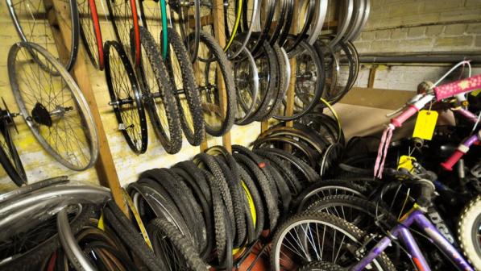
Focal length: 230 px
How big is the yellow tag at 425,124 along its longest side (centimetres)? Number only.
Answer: 10.6
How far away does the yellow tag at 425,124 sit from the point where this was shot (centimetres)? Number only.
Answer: 85.0
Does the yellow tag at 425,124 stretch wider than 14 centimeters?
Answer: no
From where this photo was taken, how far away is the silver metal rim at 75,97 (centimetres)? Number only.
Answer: 84.6
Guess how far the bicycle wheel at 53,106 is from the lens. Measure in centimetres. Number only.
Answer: 122.3
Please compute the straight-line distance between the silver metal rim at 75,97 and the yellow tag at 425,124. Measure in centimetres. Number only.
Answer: 129.5
